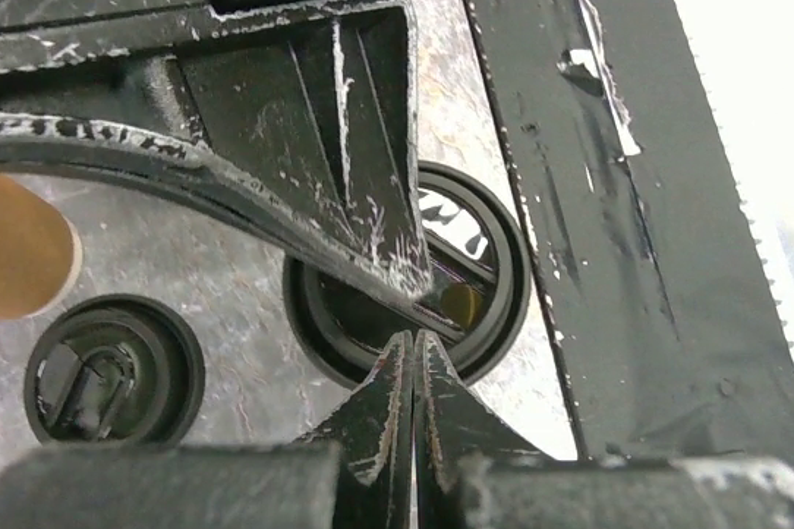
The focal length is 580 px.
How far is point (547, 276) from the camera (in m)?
0.300
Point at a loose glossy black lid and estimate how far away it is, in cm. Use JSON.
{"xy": [113, 368], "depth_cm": 27.8}
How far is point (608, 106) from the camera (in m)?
0.313
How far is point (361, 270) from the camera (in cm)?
14.7
